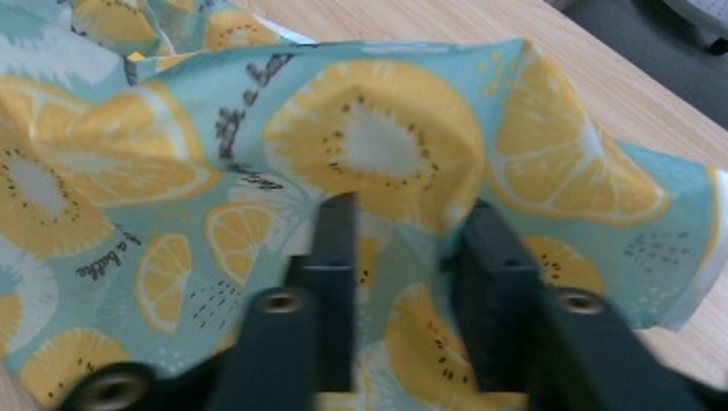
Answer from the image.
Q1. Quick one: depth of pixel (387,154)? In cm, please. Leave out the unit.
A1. 9.6

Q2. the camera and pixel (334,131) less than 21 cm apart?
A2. yes

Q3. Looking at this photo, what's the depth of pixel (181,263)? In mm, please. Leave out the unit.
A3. 121

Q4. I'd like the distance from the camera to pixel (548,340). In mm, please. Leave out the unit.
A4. 64

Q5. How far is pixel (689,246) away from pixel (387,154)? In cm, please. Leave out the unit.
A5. 6.6

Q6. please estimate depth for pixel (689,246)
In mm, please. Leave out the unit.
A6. 95

